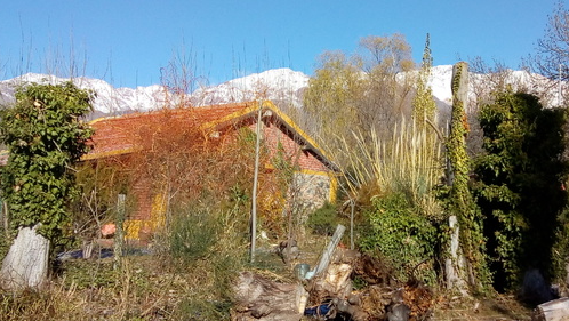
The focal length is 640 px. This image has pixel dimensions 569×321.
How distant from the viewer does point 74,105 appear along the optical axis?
27.0 feet

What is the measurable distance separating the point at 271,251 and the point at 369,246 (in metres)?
1.50

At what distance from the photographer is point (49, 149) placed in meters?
8.09

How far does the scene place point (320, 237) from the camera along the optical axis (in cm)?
1513

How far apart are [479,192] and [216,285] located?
14.5 feet

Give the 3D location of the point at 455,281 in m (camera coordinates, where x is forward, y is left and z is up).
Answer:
(9.49, -2.60, -1.84)

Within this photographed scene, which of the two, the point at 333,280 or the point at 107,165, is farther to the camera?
the point at 107,165

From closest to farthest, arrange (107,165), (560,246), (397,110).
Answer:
(560,246), (107,165), (397,110)

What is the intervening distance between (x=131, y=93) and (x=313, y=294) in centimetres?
1408

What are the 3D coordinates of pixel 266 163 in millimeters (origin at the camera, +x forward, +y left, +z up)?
(13419, 357, -75)

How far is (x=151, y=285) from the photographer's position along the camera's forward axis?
7.84 metres

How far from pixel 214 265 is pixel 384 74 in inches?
1511

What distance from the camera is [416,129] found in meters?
14.2

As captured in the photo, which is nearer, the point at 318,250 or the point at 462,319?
the point at 462,319

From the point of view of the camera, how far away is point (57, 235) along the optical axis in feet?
26.8

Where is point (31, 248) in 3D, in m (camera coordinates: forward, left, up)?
(7.92, 3.01, -1.06)

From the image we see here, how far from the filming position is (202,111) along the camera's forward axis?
1569 centimetres

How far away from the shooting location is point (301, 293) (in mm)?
8085

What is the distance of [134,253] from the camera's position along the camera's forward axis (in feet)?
34.4

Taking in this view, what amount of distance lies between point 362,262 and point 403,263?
3.36 ft

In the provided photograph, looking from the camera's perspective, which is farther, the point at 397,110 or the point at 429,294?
the point at 397,110

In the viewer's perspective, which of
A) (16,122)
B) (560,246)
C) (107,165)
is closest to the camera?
(16,122)

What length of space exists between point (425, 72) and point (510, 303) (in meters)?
8.43
